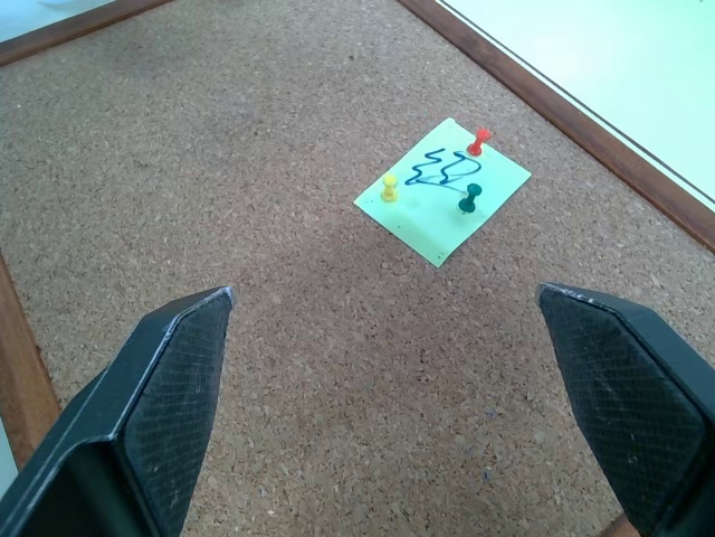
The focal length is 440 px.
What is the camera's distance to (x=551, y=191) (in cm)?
21.5

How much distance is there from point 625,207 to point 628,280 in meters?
0.040

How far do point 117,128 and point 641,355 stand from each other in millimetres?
258

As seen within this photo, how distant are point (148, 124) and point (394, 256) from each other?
6.10 inches

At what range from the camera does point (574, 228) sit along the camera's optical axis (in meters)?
0.205

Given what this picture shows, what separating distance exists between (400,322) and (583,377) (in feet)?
0.342

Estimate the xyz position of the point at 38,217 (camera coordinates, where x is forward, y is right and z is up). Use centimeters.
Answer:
(21.1, -15.2, 2.4)

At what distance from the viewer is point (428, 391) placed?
172 millimetres

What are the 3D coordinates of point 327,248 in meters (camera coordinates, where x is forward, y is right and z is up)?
(0.202, -0.011, 0.008)

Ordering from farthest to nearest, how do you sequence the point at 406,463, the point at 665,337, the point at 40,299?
the point at 40,299, the point at 406,463, the point at 665,337

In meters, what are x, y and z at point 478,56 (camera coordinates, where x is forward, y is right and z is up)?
(0.260, 0.075, 0.125)

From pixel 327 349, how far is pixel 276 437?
0.127 feet

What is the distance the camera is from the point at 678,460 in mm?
61

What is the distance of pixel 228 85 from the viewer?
9.95 inches

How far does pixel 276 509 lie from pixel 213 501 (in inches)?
0.89

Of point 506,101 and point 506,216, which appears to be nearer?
point 506,216

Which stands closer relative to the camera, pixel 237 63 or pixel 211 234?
pixel 211 234

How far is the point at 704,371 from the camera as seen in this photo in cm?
6.1

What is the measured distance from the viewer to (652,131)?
0.242 meters

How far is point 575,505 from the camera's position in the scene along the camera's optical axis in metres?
0.153

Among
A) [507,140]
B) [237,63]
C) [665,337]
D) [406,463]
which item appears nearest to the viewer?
[665,337]

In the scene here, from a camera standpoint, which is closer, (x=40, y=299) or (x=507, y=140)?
(x=40, y=299)

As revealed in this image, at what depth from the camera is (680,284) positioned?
190 mm
